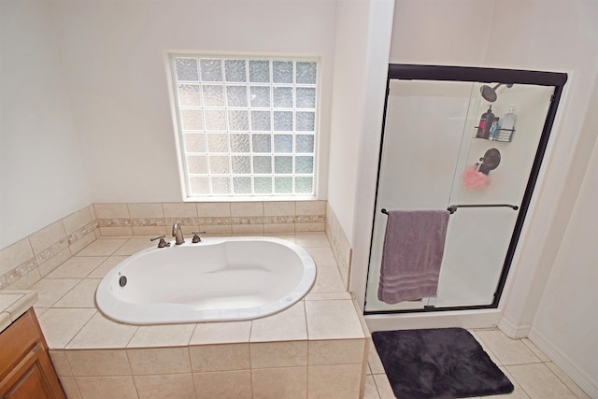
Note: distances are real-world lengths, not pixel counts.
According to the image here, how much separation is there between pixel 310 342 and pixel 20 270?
173cm

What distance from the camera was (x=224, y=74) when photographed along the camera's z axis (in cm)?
192

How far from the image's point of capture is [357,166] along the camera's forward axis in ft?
4.33

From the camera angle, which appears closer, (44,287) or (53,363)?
(53,363)

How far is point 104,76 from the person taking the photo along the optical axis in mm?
1772

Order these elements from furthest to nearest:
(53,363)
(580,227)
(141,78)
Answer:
1. (141,78)
2. (580,227)
3. (53,363)

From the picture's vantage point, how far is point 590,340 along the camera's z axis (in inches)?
54.3

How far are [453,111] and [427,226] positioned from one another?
2.69 feet

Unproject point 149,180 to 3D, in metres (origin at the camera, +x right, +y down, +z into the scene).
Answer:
(-1.21, -0.15, 2.03)

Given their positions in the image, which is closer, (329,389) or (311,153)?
(329,389)

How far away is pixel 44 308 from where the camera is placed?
1.38 m

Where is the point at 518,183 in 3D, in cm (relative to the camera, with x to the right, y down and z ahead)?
(142, -10, 162)

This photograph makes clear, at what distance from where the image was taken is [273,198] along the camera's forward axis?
217cm

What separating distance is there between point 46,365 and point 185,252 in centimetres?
93

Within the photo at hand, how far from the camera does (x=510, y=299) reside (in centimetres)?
171

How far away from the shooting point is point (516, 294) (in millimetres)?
1669

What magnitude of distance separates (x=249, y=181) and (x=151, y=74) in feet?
3.42

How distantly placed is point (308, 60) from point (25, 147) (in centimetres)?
191

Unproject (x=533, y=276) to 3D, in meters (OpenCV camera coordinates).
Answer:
(1.46, 0.48, 1.57)

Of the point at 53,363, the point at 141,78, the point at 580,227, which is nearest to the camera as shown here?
the point at 53,363

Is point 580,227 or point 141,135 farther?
point 141,135

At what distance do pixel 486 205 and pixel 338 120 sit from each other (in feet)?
3.94

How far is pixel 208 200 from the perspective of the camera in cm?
212
